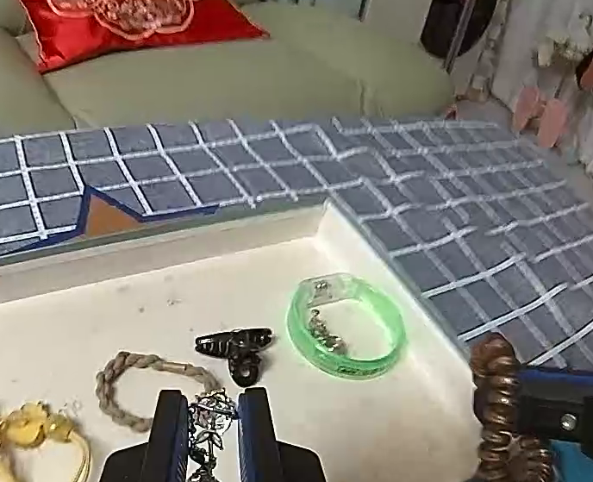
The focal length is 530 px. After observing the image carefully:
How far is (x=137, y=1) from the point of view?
0.820 meters

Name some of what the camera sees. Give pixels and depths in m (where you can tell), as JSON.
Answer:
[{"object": "braided rope bracelet", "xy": [136, 373]}, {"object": "black hair clip", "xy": [235, 347], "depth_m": 0.273}, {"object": "gold bracelet", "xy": [37, 447]}, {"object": "silver charm chain", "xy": [209, 438]}, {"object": "green bangle", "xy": [347, 326]}]

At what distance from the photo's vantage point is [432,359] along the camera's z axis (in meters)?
0.314

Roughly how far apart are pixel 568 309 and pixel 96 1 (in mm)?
811

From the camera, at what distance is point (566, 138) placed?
2222mm

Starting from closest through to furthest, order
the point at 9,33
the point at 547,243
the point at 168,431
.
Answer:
1. the point at 168,431
2. the point at 547,243
3. the point at 9,33

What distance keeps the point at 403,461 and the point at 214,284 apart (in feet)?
0.516

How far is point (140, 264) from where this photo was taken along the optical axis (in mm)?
314

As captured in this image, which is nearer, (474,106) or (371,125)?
(371,125)

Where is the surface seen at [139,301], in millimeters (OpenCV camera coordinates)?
(-92, 35, 302)

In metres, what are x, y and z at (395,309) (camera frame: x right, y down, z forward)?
(0.064, 0.043, 0.335)

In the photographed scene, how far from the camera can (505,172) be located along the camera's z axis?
57.9 centimetres

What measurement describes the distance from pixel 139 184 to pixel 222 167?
0.243 ft

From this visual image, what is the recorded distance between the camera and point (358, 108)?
2.748 ft

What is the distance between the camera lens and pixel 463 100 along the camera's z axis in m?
2.387

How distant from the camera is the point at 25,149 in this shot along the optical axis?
1.284 feet

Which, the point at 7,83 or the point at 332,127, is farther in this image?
the point at 7,83

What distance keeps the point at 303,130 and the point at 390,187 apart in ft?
0.334
